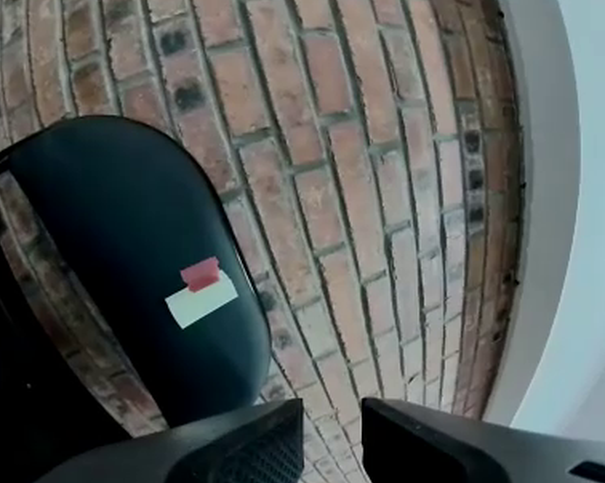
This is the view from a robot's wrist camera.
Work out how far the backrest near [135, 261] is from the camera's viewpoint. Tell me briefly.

Depth: 0.232 metres.

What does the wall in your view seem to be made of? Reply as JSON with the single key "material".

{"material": "brick"}

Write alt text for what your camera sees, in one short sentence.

A dark, rounded panel with a pale note and a red strip on it, in front of a brick wall, with gripper fingers at the bottom edge.

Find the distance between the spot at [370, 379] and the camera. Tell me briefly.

About 0.425 metres from the camera.

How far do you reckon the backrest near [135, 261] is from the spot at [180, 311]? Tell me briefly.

0.072 metres

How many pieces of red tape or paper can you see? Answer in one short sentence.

I can see one red piece.

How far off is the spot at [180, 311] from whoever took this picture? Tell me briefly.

The depth is 0.252 metres.

